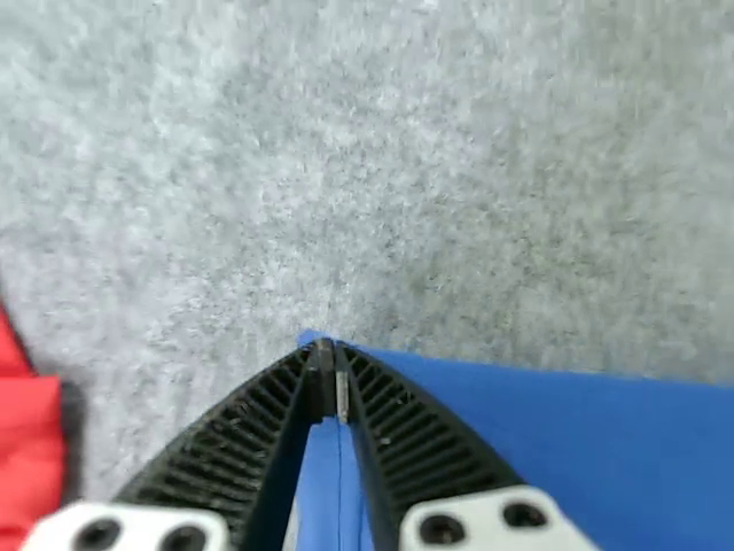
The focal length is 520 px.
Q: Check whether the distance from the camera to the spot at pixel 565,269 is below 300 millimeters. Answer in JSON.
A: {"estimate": true}
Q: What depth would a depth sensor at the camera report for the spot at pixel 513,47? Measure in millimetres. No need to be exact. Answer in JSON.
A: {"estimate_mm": 162}
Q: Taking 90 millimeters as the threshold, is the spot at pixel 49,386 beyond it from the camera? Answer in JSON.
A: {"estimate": true}
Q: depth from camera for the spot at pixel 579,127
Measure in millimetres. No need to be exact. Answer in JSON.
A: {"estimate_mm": 165}
